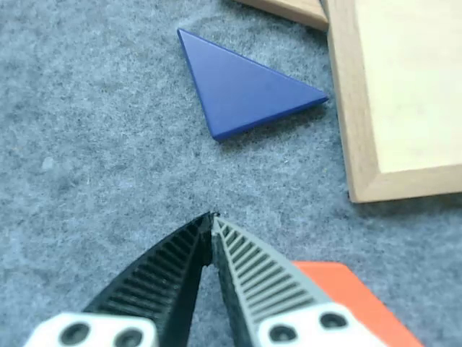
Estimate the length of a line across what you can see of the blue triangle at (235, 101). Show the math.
Actual span ≈ 3.3 cm
Edges: (219, 140), (253, 61)
Span in the image = sqrt((253 - 219)^2 + (140 - 61)^2) = 86 px
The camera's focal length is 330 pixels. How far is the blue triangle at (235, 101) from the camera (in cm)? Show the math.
Distance from the camera = focal length * actual span / span in the image = 330 * 3.3 / 86 = 12.7 cm
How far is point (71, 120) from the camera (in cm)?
14.2
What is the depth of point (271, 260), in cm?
9.4
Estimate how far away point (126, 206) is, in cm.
13.7
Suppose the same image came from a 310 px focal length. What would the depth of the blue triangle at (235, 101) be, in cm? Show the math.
Distance from the camera = focal length * actual span / span in the image = 310 * 3.3 / 86 = 11.9 cm
